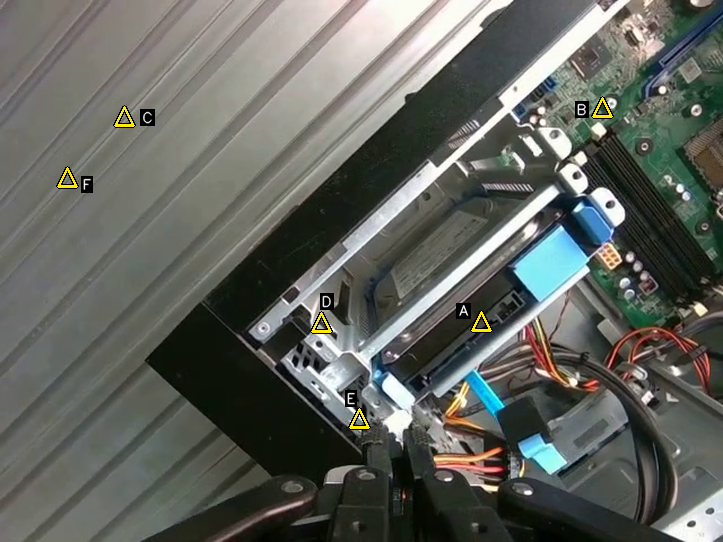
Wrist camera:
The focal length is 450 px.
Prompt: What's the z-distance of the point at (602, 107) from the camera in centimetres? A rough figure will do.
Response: 30 cm

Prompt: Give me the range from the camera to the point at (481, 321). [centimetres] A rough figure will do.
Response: 19 cm

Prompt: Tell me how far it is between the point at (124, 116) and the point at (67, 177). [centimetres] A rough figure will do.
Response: 6 cm

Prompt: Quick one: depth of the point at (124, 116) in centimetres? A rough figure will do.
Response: 32 cm

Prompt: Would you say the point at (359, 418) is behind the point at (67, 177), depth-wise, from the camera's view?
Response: No

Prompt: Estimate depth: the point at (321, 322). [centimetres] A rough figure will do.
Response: 20 cm

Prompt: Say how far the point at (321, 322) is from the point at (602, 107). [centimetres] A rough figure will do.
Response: 25 cm

